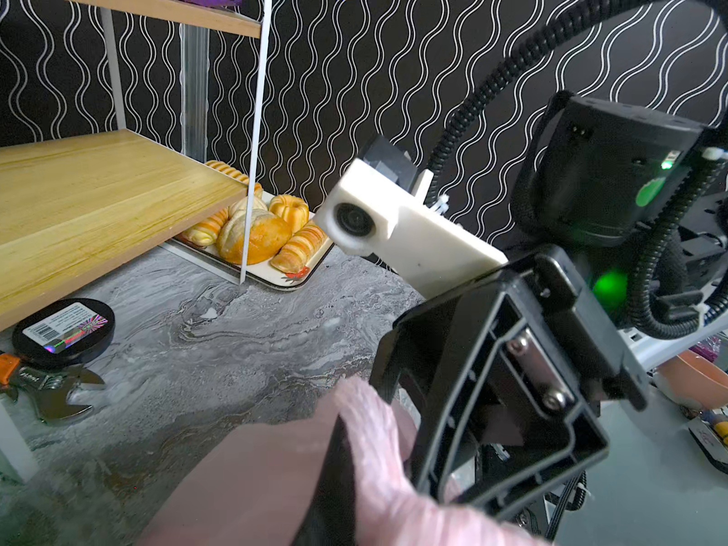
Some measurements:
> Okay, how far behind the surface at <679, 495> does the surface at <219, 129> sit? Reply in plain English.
The surface at <219, 129> is farther by 0.235 m.
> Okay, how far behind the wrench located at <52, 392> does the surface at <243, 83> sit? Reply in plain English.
The surface at <243, 83> is farther by 0.323 m.
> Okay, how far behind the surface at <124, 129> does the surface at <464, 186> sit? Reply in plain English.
The surface at <464, 186> is farther by 0.164 m.
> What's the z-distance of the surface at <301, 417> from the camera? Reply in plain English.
Depth: 0.368 m.
